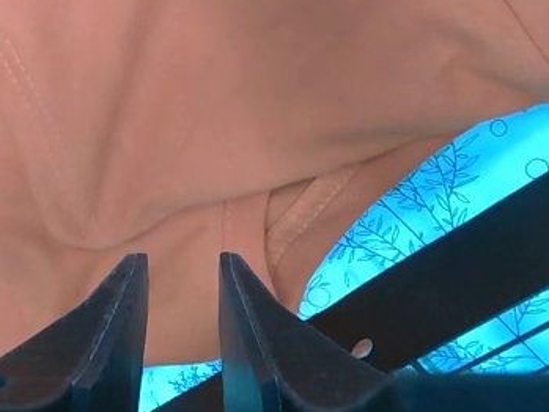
the surface at 285,357 distance from viewpoint (centimeters):
8.6
the surface at 433,162 to the surface at 320,378 depth separation (centimeters):
16.3
depth reading for the surface at 184,104 (centimeters):
23.2
